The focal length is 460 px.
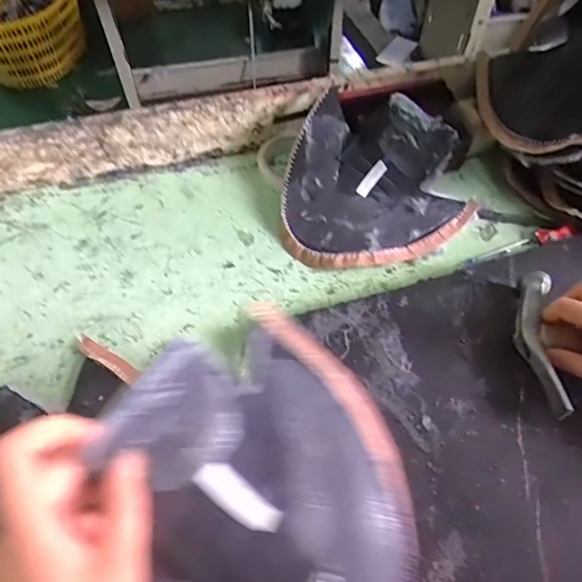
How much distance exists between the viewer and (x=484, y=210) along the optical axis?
55.8 centimetres

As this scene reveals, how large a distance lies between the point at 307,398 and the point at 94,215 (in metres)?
0.373

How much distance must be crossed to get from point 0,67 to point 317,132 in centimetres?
192.9

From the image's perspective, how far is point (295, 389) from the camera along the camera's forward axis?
326 mm

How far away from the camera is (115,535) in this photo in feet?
0.734

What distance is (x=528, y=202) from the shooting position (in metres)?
0.560

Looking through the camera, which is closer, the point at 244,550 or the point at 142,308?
the point at 244,550

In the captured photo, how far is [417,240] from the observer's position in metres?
0.524

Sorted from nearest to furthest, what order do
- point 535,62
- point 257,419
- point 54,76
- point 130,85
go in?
point 257,419, point 535,62, point 130,85, point 54,76

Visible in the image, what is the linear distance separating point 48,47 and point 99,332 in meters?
1.877

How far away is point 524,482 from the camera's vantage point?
365 millimetres

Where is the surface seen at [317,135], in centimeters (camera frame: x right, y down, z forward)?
(3.2, -18.5, 54.7)

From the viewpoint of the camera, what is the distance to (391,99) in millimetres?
527

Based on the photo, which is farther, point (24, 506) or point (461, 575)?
point (461, 575)

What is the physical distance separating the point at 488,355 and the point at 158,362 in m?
0.307

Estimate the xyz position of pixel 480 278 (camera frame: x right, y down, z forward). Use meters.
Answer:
(0.197, -0.013, 0.479)

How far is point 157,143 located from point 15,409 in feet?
1.125

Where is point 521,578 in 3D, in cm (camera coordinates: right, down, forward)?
(16.6, 20.6, 33.0)

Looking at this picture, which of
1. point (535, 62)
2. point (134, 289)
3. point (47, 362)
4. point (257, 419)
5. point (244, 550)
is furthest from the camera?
point (535, 62)

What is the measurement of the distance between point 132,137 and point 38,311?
0.761 ft

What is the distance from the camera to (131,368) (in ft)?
1.375

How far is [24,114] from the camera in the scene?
1.960 metres

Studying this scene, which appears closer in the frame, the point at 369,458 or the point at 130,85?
the point at 369,458
